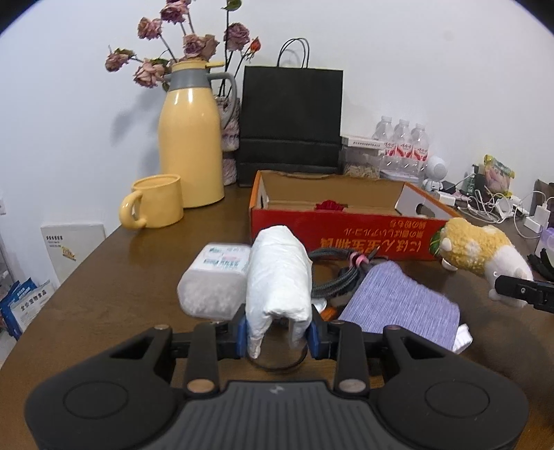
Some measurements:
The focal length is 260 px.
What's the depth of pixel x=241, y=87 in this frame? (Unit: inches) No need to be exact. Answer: 24 inches
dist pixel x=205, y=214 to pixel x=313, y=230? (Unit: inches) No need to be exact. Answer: 10 inches
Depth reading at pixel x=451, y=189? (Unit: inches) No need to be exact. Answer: 28 inches
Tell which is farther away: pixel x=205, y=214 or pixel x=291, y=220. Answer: pixel x=205, y=214
